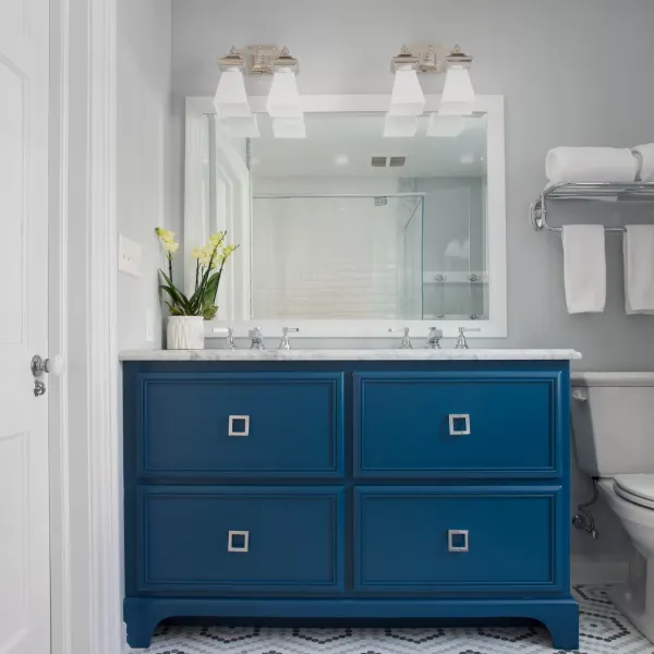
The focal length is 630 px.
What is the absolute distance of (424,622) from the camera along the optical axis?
1.94 metres

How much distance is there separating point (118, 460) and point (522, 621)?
4.41ft

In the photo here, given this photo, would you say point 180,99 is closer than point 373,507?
No

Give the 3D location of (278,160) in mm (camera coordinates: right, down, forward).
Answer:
(-183, -626, 2354)

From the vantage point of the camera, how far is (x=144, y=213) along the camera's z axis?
2020 mm

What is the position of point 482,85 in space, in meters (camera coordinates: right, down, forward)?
(0.58, -0.90, 2.33)

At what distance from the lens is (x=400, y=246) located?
232 centimetres

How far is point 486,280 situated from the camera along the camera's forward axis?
7.61 ft

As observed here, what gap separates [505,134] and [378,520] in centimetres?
147

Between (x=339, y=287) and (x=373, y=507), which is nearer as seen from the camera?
(x=373, y=507)

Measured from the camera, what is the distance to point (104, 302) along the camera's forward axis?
168cm

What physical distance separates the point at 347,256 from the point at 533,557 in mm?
1183

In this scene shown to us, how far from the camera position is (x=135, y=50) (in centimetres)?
194

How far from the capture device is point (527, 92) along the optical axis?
2.33 meters

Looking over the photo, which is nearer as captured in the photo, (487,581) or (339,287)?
(487,581)

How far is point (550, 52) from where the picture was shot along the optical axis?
233cm

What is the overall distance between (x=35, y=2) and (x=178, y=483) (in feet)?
4.33

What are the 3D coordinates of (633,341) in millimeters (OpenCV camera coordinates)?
(1137, 55, 2316)

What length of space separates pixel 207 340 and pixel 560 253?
1.36 m

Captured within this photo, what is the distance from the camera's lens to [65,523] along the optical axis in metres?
1.62

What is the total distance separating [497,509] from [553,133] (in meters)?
1.40
